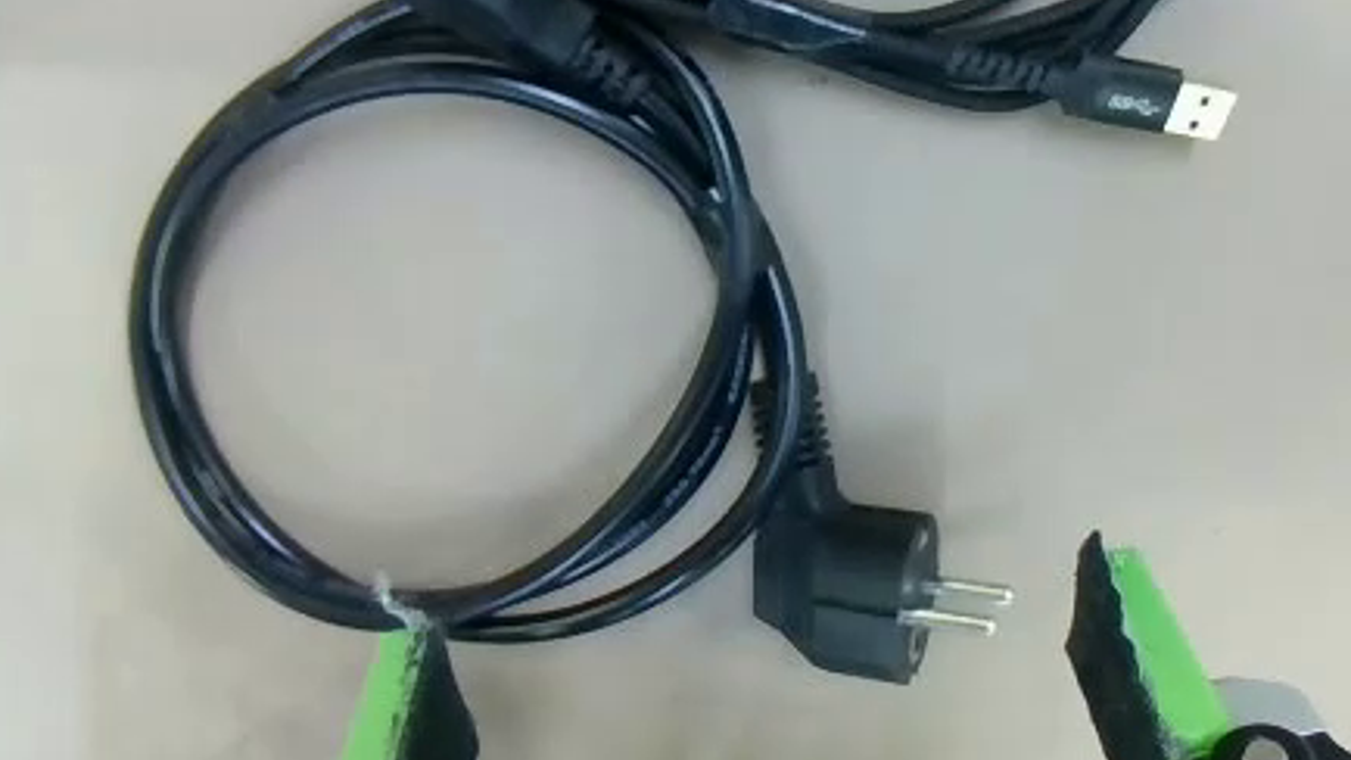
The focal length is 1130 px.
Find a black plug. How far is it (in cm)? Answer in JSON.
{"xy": [845, 577], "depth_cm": 22.3}
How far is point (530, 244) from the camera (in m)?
0.239
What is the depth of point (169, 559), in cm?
26.3
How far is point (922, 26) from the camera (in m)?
0.215
